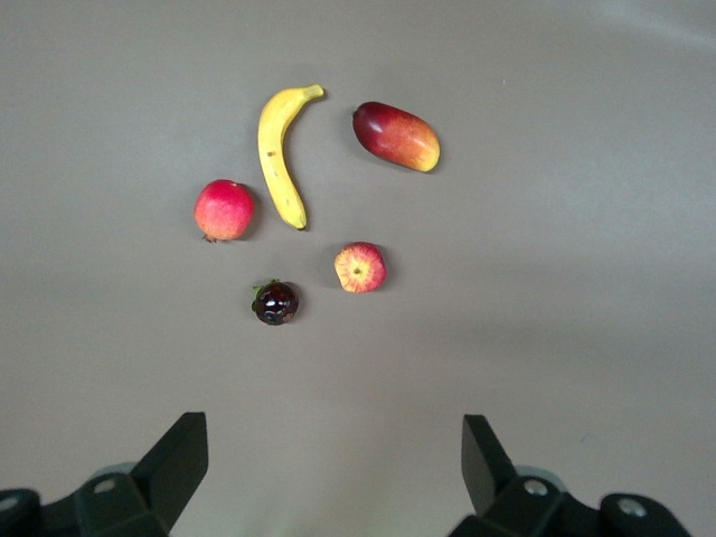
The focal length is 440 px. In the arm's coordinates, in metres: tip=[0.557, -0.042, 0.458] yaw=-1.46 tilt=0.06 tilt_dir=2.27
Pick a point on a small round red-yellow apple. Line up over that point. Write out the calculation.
Small round red-yellow apple: at (359, 263)
Where the gripper would land: (368, 284)
Gap right in the picture: about -0.011 m
Gap up in the picture: about 0.028 m
Picture right, in the arm's axes = (cos(yaw), sin(yaw)) = (cos(-1.46), sin(-1.46)) = (0.111, -0.994)
Picture up, in the arm's axes = (-sin(yaw), cos(yaw)) = (0.994, 0.111)
Move = gap right * picture right + gap up * picture up = -0.011 * (0.111, -0.994) + 0.028 * (0.994, 0.111) = (0.027, 0.014) m
Target = tip + move = (0.557, -0.042) + (0.027, 0.014) = (0.584, -0.028) m
Length of the move = sqrt(0.027^2 + 0.014^2) = 0.030 m
Lined up already (within 0.02 m)? 0.030 >= 0.02, so no
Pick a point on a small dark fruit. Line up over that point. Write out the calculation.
Small dark fruit: at (274, 304)
Where the gripper would land: (368, 284)
Gap right in the picture: about -0.128 m
Gap up in the picture: about -0.028 m
Picture right, in the arm's axes = (cos(yaw), sin(yaw)) = (cos(-1.46), sin(-1.46)) = (0.111, -0.994)
Picture up, in the arm's axes = (-sin(yaw), cos(yaw)) = (0.994, 0.111)
Move = gap right * picture right + gap up * picture up = -0.128 * (0.111, -0.994) + (-0.028) * (0.994, 0.111) = (-0.042, 0.124) m
Target = tip + move = (0.557, -0.042) + (-0.042, 0.124) = (0.515, 0.082) m
Length of the move = sqrt((-0.042)^2 + 0.124^2) = 0.131 m
Lined up already (within 0.02 m)? 0.131 >= 0.02, so no
